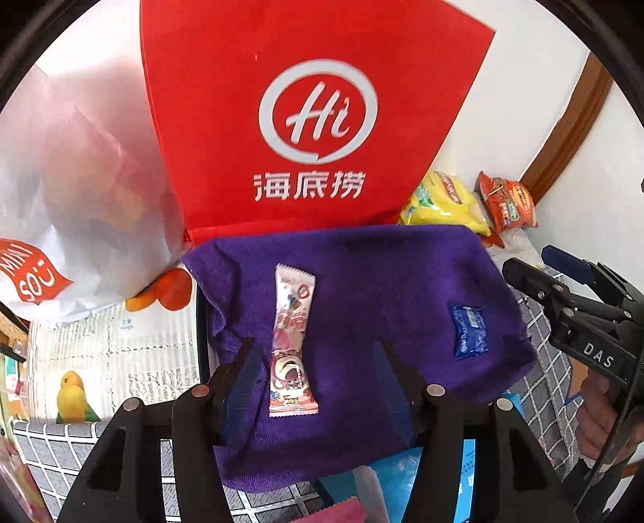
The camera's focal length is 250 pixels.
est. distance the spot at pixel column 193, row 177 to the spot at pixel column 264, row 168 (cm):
5.5
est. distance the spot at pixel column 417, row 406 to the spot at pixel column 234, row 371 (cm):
6.8
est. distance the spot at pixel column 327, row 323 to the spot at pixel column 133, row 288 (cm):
19.8
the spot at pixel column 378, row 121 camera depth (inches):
6.0
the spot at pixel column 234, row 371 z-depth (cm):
8.7
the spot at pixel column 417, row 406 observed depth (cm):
6.8
